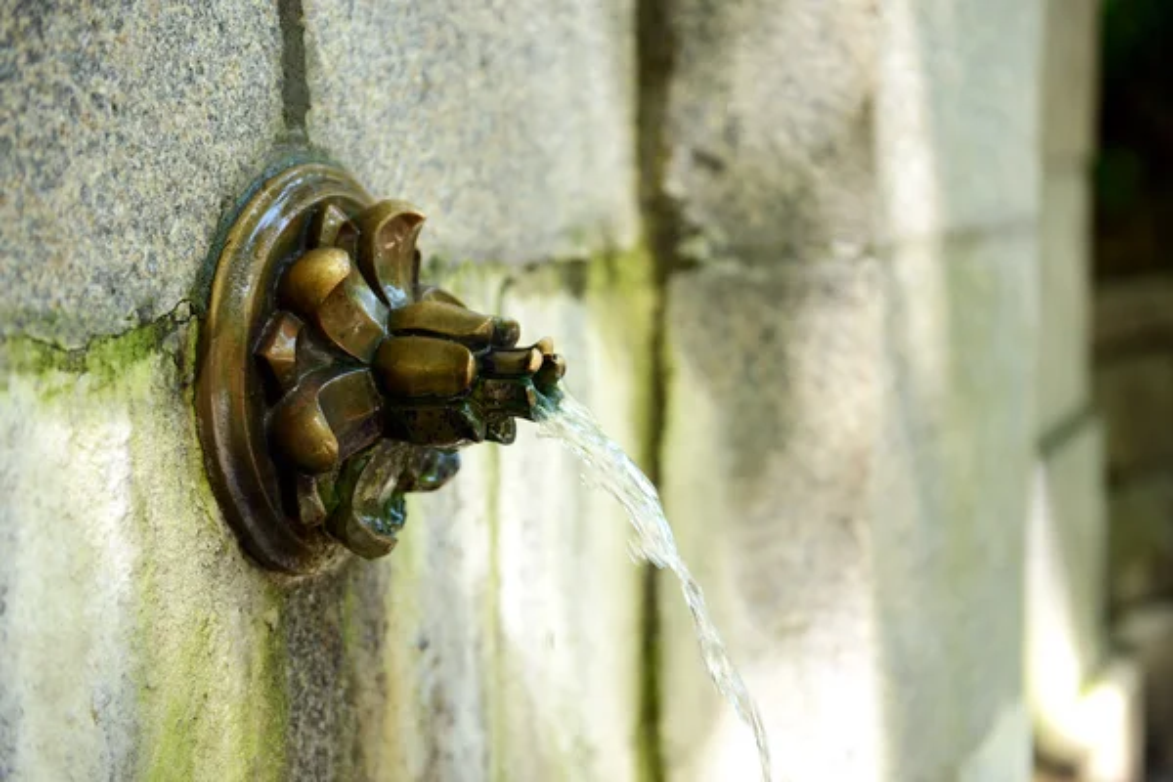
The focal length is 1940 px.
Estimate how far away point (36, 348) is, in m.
0.65
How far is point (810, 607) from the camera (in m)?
1.12
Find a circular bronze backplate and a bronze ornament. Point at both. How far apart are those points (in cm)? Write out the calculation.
Circular bronze backplate: at (239, 368), depth ~ 72.8 cm
Bronze ornament: at (343, 372), depth ~ 75.9 cm
Difference across the image ~ 3.5 cm
Depth difference = 75.9 - 72.8 = 3.1 cm
Distance = sqrt(difference across the image**2 + depth difference**2) = sqrt(3.5**2 + 3.1**2) = 4.7 cm
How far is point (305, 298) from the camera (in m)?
0.74
